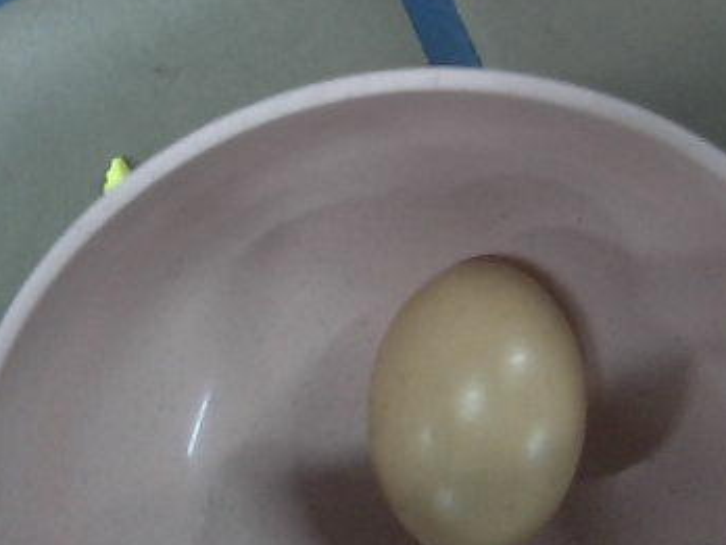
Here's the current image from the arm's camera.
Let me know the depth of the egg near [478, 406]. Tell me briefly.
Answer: Depth: 17.6 centimetres.
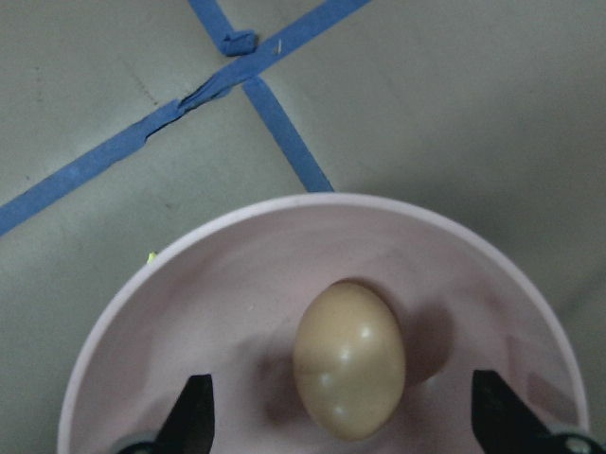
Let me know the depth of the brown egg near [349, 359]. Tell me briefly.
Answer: Depth: 15.6 centimetres.
